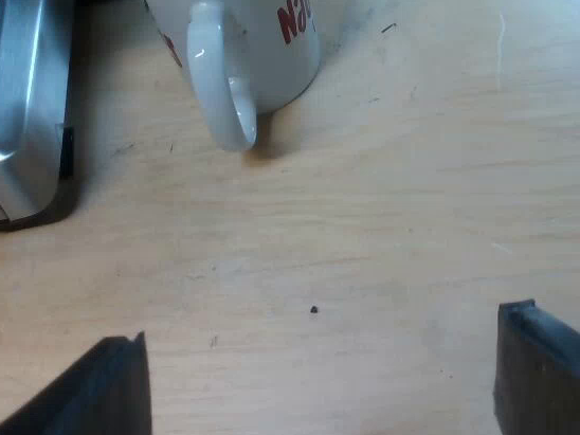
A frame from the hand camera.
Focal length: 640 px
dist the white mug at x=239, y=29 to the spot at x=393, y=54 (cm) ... 10
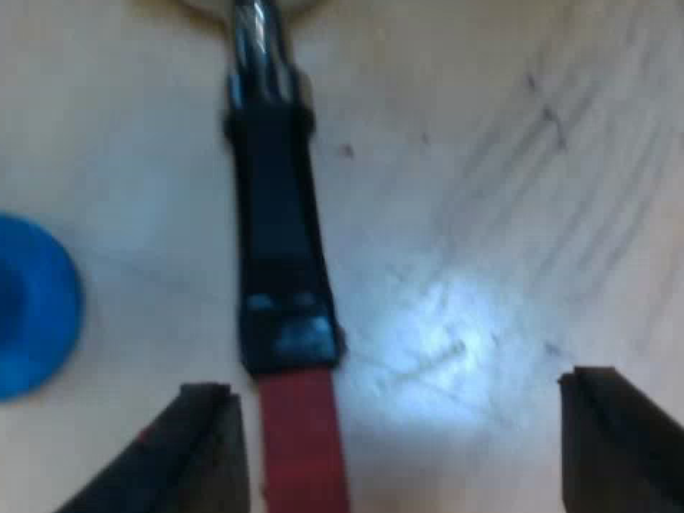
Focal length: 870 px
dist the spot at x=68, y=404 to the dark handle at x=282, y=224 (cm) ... 8
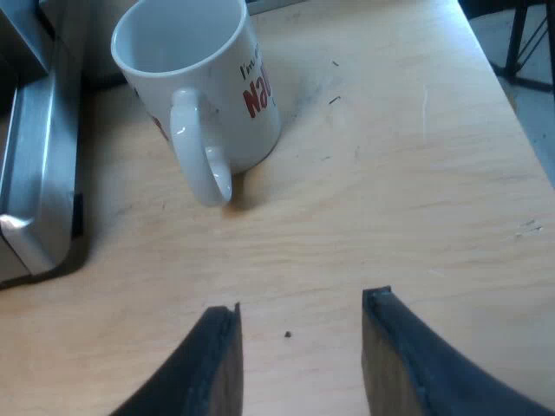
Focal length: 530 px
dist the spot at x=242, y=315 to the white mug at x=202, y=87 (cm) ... 13
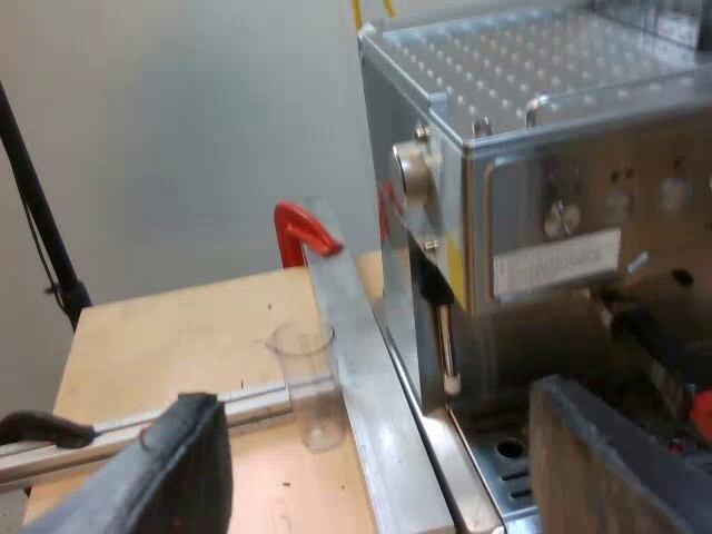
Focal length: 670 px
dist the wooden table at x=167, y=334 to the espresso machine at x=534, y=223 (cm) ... 55
